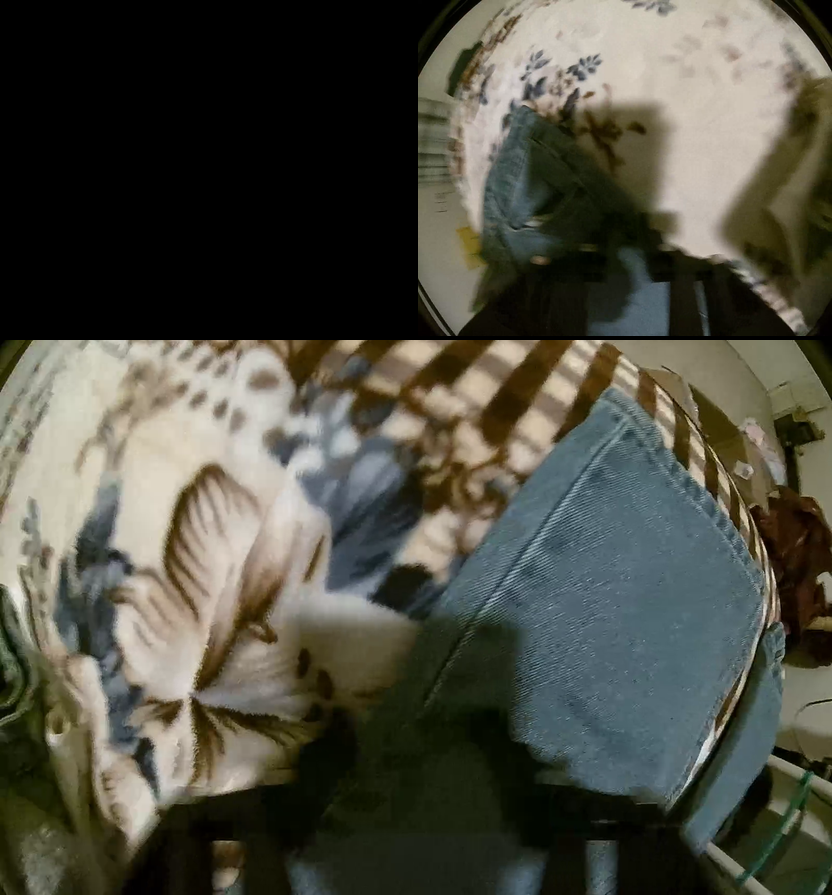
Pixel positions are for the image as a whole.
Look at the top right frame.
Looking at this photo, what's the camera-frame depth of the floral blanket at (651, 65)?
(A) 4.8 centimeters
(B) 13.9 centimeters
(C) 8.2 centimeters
(C) 8.2 centimeters
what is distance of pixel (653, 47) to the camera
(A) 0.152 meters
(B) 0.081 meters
(B) 0.081 meters
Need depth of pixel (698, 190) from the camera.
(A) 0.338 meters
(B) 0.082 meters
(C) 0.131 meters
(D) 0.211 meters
(B) 0.082 meters
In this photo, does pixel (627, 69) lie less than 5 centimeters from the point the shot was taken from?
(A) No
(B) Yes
(A) No
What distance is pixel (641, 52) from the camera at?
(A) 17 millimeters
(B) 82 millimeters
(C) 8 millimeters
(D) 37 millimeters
(B) 82 millimeters
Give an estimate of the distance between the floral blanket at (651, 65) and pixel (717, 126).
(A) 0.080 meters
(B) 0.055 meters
(B) 0.055 meters
